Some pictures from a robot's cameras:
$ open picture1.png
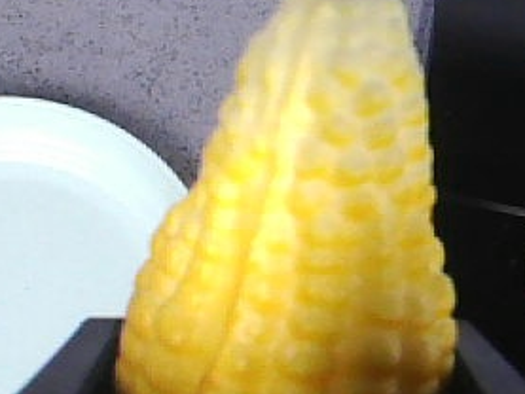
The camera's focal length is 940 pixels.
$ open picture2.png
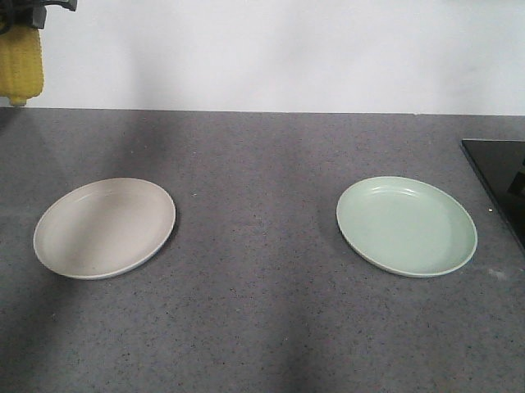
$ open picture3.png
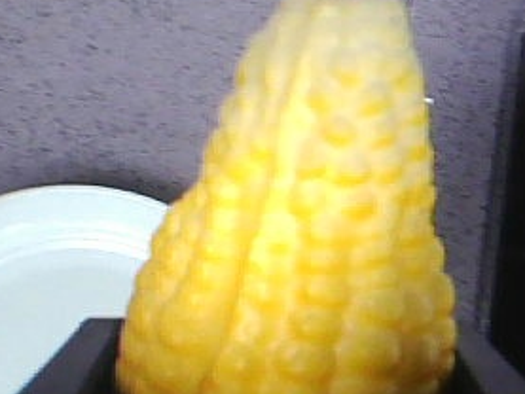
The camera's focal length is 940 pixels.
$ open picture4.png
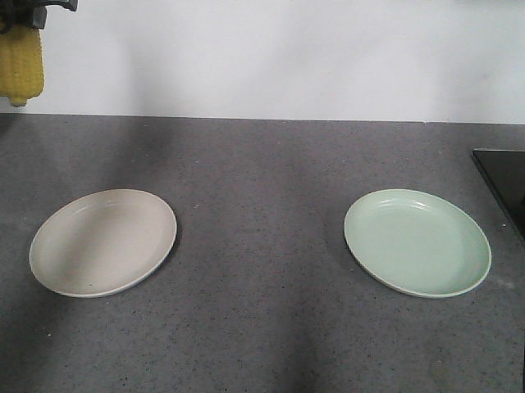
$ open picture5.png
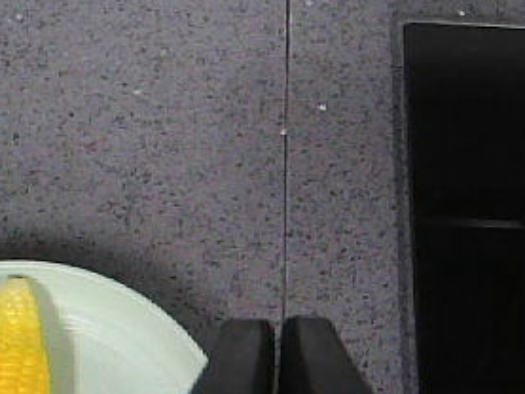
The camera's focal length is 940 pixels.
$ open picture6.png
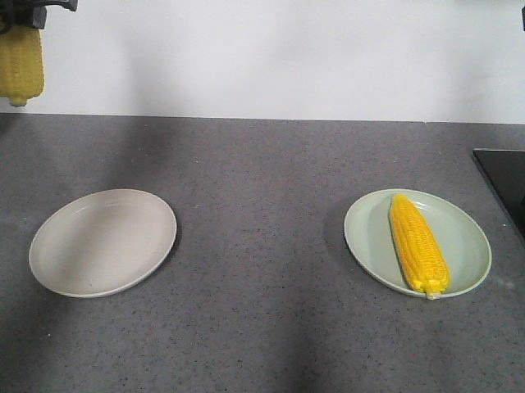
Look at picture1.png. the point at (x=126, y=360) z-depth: 104 mm
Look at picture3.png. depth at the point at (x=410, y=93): 100 mm
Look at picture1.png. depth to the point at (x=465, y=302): 427 mm
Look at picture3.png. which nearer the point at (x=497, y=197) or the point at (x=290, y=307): the point at (x=290, y=307)
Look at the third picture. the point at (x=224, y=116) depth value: 105 mm
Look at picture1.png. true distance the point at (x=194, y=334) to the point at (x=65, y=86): 370 mm
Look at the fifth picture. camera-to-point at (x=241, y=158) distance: 445 mm
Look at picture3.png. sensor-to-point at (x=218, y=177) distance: 100 mm
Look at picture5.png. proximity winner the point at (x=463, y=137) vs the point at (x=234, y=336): the point at (x=234, y=336)
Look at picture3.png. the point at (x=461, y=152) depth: 455 mm
